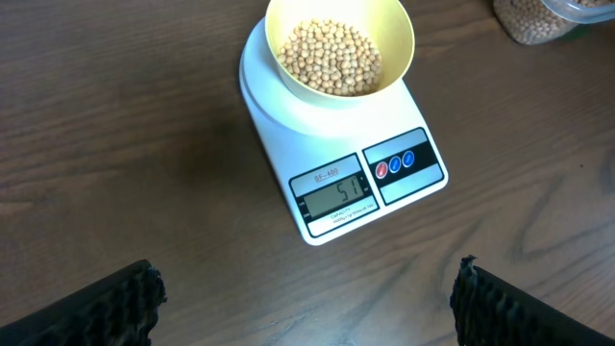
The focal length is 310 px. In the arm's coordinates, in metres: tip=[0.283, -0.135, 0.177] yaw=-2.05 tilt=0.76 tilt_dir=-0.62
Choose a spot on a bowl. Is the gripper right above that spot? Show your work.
Bowl: at (379, 17)
Where the gripper would land: (281, 274)
Gap right in the image ~ 0.075 m
Gap up in the image ~ 0.215 m
Image right, in the arm's axes = (cos(yaw), sin(yaw)) = (cos(-2.05), sin(-2.05)) = (-0.461, -0.887)
Image up, in the arm's axes = (-sin(yaw), cos(yaw)) = (0.887, -0.461)
Move = gap right * image right + gap up * image up = 0.075 * (-0.461, -0.887) + 0.215 * (0.887, -0.461) = (0.156, -0.166) m
Target = tip + move = (0.283, -0.135) + (0.156, -0.166) = (0.439, -0.301) m
Length of the move = sqrt(0.156**2 + (-0.166)**2) = 0.228 m
Lined up (within 0.02 m)? 0.228 >= 0.02, so no
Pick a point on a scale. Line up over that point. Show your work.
Scale: at (356, 159)
Where the gripper would land: (281, 274)
Gap right in the image ~ 0.062 m
Gap up in the image ~ 0.098 m
Image right, in the arm's axes = (cos(yaw), sin(yaw)) = (cos(-2.05), sin(-2.05)) = (-0.461, -0.887)
Image up, in the arm's axes = (-sin(yaw), cos(yaw)) = (0.887, -0.461)
Move = gap right * image right + gap up * image up = 0.062 * (-0.461, -0.887) + 0.098 * (0.887, -0.461) = (0.058, -0.100) m
Target = tip + move = (0.283, -0.135) + (0.058, -0.100) = (0.341, -0.235) m
Length of the move = sqrt(0.058**2 + (-0.100)**2) = 0.116 m
Already lined up (within 0.02 m)? 0.116 >= 0.02, so no
